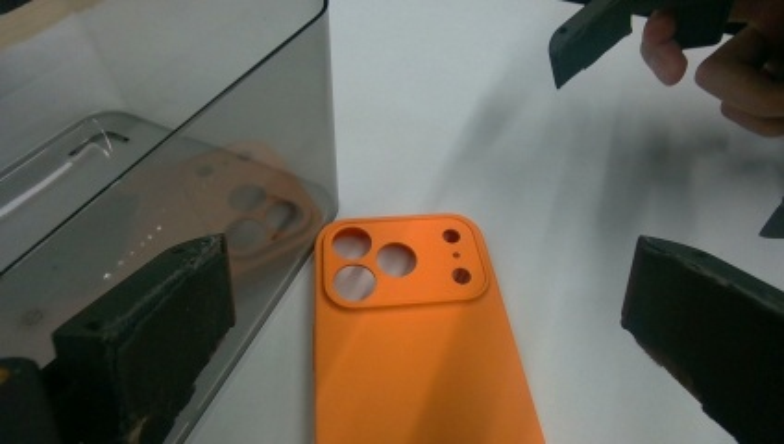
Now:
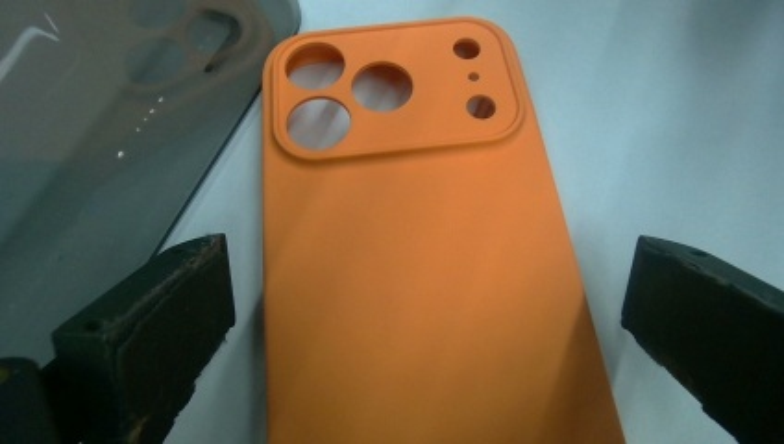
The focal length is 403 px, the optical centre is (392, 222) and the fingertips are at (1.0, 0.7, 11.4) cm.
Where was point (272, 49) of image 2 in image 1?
[322, 228]
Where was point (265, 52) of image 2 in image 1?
[317, 230]
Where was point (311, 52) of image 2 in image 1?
[348, 233]
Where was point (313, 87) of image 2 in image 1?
[350, 257]
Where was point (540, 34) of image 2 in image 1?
[499, 224]
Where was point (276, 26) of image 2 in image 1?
[324, 213]
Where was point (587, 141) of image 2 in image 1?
[533, 299]
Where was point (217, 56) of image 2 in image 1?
[280, 229]
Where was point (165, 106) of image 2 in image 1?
[247, 265]
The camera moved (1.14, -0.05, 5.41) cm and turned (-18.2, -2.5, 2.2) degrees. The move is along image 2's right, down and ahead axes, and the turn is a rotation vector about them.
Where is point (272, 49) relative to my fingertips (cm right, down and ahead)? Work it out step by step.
Same point in image 1: (322, 228)
Lens distortion: small
Corrected for the turn = (322, 228) rotated by (18.2, 2.5, -2.2) degrees = (335, 99)
Shift in x = 335 - 272 = 63 px
Pixels from centre = 335 - 392 = -57 px
Depth = (focal length * move right - pixels from centre * move ahead) / shift = (403 * 1.14 - (-57) * 5.41) / 63 = (459.42 - (-308.37)) / 63 = 767.79 / 63 = 12.2 cm
Right of the camera = (x - centre x) * depth / focal length = (272 - 392) * 12.2 / 403 = -3.6 cm
Down from the camera = (y - centre y) * depth / focal length = (49 - 222) * 12.2 / 403 = -5.2 cm
From the fingertips = (right, down, depth) - fingertips = (-3.6, -5.2, 12.2) - (1.0, 0.7, 11.4) = (-4.6, -5.9, 0.8) cm
Between the fingers? no
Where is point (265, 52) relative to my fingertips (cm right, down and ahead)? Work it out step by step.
Same point in image 1: (317, 230)
Lens distortion: small
Corrected for the turn = (317, 230) rotated by (18.2, 2.5, -2.2) degrees = (330, 101)
Shift in x = 330 - 265 = 65 px
Pixels from centre = 330 - 392 = -62 px
Depth = (focal length * move right - pixels from centre * move ahead) / shift = (403 * 1.14 - (-62) * 5.41) / 65 = (459.42 - (-335.42)) / 65 = 794.84 / 65 = 12.2 cm
Right of the camera = (x - centre x) * depth / focal length = (265 - 392) * 12.2 / 403 = -3.8 cm
Down from the camera = (y - centre y) * depth / focal length = (52 - 222) * 12.2 / 403 = -5.1 cm
From the fingertips = (right, down, depth) - fingertips = (-3.8, -5.1, 12.2) - (1.0, 0.7, 11.4) = (-4.8, -5.8, 0.8) cm
Between the fingers? no
